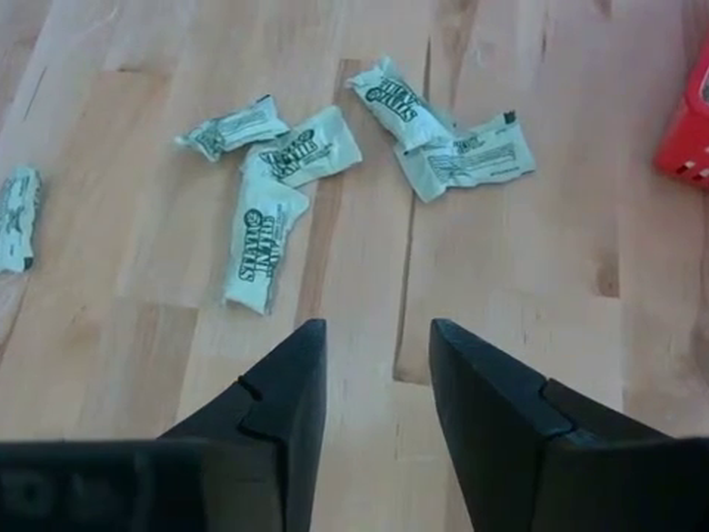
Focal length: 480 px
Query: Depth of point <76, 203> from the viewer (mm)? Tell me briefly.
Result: Roughly 232mm.
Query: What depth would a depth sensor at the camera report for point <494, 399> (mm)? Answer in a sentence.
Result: That's 71mm.
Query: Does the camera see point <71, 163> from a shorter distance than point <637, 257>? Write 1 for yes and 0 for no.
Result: 0
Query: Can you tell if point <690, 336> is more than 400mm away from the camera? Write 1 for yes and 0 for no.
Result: 0
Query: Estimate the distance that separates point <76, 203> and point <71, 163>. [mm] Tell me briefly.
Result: Close to 24mm.
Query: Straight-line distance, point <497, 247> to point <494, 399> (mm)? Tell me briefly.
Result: Somewhere around 143mm.
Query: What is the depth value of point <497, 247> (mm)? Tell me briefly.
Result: About 206mm from the camera.
